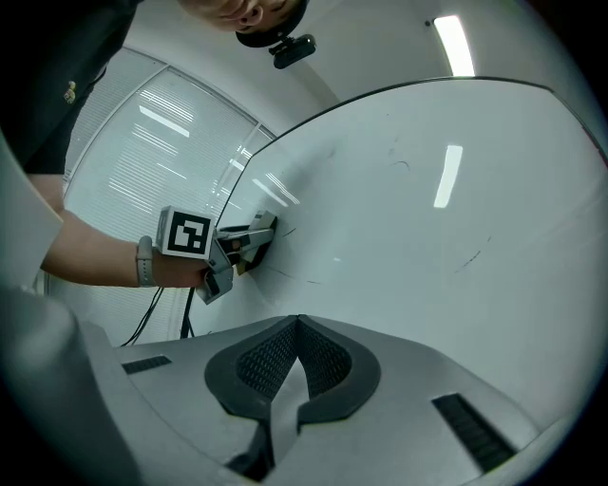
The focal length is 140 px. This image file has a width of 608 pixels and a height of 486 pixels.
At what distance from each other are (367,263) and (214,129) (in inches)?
59.08

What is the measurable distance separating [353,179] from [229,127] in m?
1.414

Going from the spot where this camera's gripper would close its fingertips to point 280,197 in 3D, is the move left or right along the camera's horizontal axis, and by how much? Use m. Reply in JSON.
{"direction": "left", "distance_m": 0.046}

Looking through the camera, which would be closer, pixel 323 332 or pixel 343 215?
pixel 323 332

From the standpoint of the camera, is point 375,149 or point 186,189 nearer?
point 375,149

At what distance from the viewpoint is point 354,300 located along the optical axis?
0.500 ft

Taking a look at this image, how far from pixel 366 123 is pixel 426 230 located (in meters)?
0.264

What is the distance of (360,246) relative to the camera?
0.565ft

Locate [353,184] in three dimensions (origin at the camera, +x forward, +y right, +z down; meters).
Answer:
(0.212, 0.081, -0.088)

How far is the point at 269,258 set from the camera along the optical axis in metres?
0.278

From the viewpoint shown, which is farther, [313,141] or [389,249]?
[313,141]

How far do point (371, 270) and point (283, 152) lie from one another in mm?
466

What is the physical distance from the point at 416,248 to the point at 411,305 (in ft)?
0.193

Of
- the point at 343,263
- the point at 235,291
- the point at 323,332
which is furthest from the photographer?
the point at 235,291

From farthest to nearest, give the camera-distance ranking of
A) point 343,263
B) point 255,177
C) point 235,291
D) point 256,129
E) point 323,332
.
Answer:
1. point 256,129
2. point 255,177
3. point 235,291
4. point 343,263
5. point 323,332

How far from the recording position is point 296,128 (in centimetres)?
47.7

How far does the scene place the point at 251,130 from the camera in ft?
3.700

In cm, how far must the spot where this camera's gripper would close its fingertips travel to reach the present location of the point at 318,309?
8.4

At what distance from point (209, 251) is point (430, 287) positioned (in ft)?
0.908

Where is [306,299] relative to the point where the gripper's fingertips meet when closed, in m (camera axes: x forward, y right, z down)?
(0.087, 0.012, 0.031)

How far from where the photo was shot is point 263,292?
0.253 meters

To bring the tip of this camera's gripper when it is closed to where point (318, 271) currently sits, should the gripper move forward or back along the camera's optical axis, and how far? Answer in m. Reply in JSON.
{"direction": "forward", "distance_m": 0.091}

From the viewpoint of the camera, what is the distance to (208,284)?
0.712ft

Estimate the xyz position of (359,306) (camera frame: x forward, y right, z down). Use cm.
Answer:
(14.6, 6.4, 7.4)

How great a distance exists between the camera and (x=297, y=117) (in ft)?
4.638

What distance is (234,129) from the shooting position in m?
1.031

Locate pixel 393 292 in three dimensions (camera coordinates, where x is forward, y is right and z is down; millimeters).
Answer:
(129, 94, 55)
